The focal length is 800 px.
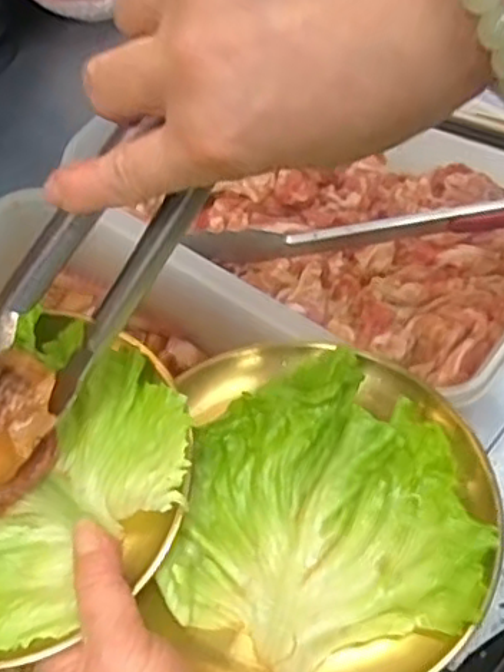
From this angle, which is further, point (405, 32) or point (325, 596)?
point (325, 596)

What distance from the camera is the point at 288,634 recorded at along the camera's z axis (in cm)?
31.3

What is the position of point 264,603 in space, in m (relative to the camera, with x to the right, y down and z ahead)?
(0.005, 0.111, 0.322)

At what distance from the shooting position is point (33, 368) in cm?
33.1

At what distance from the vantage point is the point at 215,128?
0.23m

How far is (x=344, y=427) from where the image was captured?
0.36m

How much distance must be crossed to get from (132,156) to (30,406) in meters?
0.12

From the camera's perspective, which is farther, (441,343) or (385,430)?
(441,343)

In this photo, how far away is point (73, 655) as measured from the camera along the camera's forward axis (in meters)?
0.29

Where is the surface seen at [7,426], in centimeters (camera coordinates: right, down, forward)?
(-9.9, 3.7, 31.9)

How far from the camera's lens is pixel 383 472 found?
13.60 inches

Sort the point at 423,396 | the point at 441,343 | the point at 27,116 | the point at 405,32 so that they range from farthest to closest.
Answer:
the point at 27,116, the point at 441,343, the point at 423,396, the point at 405,32

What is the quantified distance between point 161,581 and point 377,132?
7.72 inches

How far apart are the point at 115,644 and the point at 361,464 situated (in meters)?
0.13

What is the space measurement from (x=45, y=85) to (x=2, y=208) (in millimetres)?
274

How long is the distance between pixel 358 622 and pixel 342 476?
62mm

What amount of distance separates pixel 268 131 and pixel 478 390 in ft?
0.86

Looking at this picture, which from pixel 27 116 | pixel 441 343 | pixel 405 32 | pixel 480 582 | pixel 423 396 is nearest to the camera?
pixel 405 32

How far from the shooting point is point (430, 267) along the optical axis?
0.55 metres

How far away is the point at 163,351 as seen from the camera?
0.53 m

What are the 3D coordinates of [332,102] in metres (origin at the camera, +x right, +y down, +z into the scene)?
(0.021, -0.061, 0.221)

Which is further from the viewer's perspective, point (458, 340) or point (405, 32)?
point (458, 340)

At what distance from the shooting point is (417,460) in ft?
1.13
